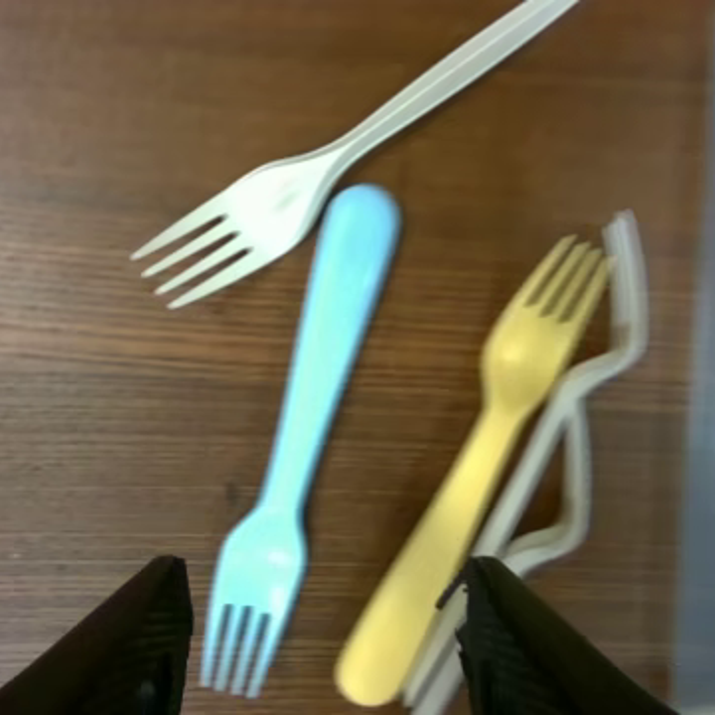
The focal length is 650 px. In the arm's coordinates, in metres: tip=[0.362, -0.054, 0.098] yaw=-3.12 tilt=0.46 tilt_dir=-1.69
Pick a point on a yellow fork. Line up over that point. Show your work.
Yellow fork: pixel (533, 340)
Spot straight below the gripper: (304, 467)
Offset right in the picture ≈ 0.073 m
Offset up in the picture ≈ 0.039 m
Picture right, in the arm's axes = (cos(yaw), sin(yaw)) = (cos(-3.12), sin(-3.12)) = (-1.000, -0.022)
Picture up, in the arm's axes = (-sin(yaw), cos(yaw)) = (0.022, -1.000)
Move = offset right × picture right + offset up × picture up = 0.073 × (-1.000, -0.022) + 0.039 × (0.022, -1.000) = (-0.072, -0.041) m
New position = tip + move = (0.362, -0.054) + (-0.072, -0.041) = (0.290, -0.095) m
Distance to move = √((-0.072)² + (-0.041)²) = 0.083 m
Already lined up (within 0.02 m)? 0.083 ≥ 0.02, so no
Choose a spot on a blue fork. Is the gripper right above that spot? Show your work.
Blue fork: pixel (263, 557)
Spot straight below the gripper: (304, 467)
Offset right in the picture ≈ -0.013 m
Offset up in the picture ≈ -0.029 m
Picture right, in the arm's axes = (cos(yaw), sin(yaw)) = (cos(-3.12), sin(-3.12)) = (-1.000, -0.022)
Picture up, in the arm's axes = (-sin(yaw), cos(yaw)) = (0.022, -1.000)
Move = offset right × picture right + offset up × picture up = -0.013 × (-1.000, -0.022) + (-0.029) × (0.022, -1.000) = (0.012, 0.029) m
New position = tip + move = (0.362, -0.054) + (0.012, 0.029) = (0.374, -0.025) m
Distance to move = √(0.012² + 0.029²) = 0.031 m
Lined up (within 0.02 m)? 0.031 ≥ 0.02, so no
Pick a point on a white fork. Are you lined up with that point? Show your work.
White fork: pixel (255, 219)
Spot straight below the gripper: (304, 467)
Offset right in the picture ≈ -0.016 m
Offset up in the picture ≈ 0.076 m
Picture right, in the arm's axes = (cos(yaw), sin(yaw)) = (cos(-3.12), sin(-3.12)) = (-1.000, -0.022)
Picture up, in the arm's axes = (-sin(yaw), cos(yaw)) = (0.022, -1.000)
Move = offset right × picture right + offset up × picture up = -0.016 × (-1.000, -0.022) + 0.076 × (0.022, -1.000) = (0.018, -0.076) m
New position = tip + move = (0.362, -0.054) + (0.018, -0.076) = (0.380, -0.130) m
Distance to move = √(0.018² + (-0.076)²) = 0.078 m
Lined up (within 0.02 m)? 0.078 ≥ 0.02, so no
